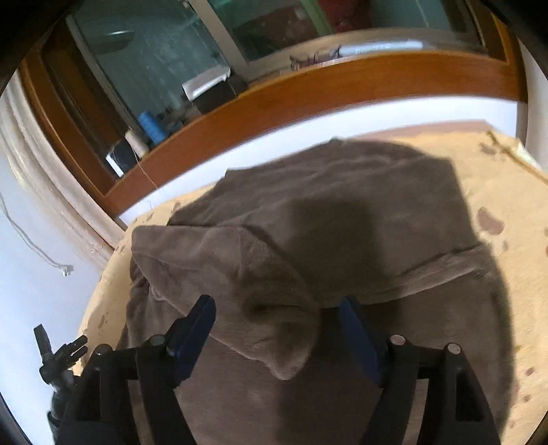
1. Tell me the distance from the viewpoint to the brown fleece garment near (324,232). Report lengths in inches. Number only.
9.5
2. the depth at the surface at (425,95) in inches? Number only.
11.2
3. How far is the surface at (436,199) away from the brown fleece garment near (324,232) in inches? Number only.
5.9
